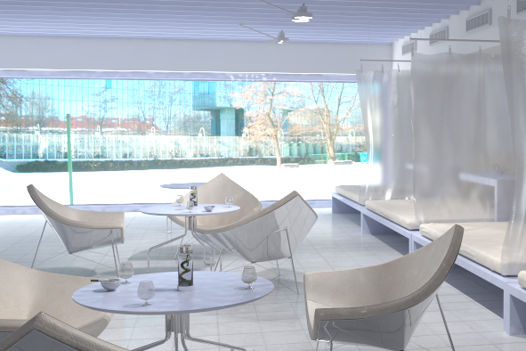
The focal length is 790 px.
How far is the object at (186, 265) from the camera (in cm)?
333.6
